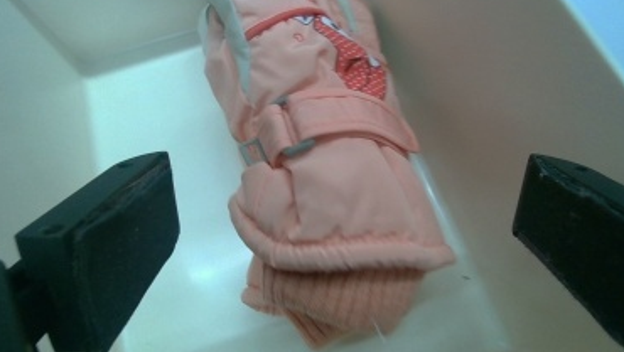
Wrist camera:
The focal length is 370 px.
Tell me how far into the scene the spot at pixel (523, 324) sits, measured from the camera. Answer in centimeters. It's 18.9 centimeters away.
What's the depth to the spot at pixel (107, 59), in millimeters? 267 millimeters or so.
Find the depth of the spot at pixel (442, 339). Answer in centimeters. About 19.9 centimeters.
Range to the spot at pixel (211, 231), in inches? 8.7 inches from the camera.
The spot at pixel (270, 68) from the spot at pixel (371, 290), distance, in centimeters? Roughly 11.0 centimeters.
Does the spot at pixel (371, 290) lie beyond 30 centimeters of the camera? No
